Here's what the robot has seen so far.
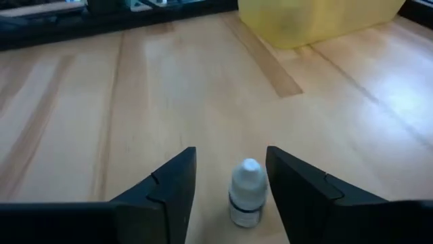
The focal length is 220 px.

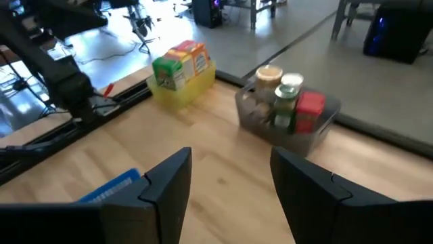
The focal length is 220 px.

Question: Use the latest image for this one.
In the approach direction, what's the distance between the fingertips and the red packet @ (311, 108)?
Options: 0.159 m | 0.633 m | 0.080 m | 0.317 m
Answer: 0.317 m

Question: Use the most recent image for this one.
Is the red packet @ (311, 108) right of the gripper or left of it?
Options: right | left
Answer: right

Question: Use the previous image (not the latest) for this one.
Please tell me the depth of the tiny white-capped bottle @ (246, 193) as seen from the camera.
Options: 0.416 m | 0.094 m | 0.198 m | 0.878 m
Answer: 0.094 m

